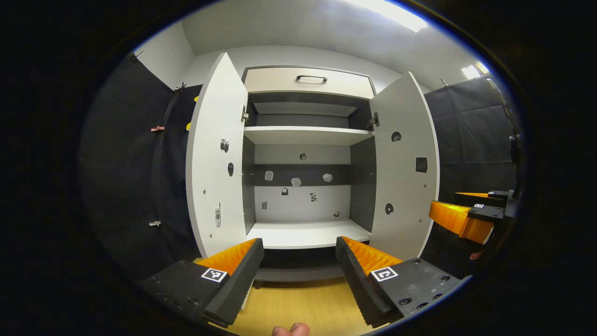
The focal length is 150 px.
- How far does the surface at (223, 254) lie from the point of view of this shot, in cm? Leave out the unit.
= 10.2
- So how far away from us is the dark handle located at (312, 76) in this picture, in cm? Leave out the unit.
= 42.5
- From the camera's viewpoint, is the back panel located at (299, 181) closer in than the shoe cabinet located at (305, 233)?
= No
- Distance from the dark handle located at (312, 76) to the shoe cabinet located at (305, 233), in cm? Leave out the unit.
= 67.9
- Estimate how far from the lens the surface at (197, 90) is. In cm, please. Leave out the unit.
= 69.2
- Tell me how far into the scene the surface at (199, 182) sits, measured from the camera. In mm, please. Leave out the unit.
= 206
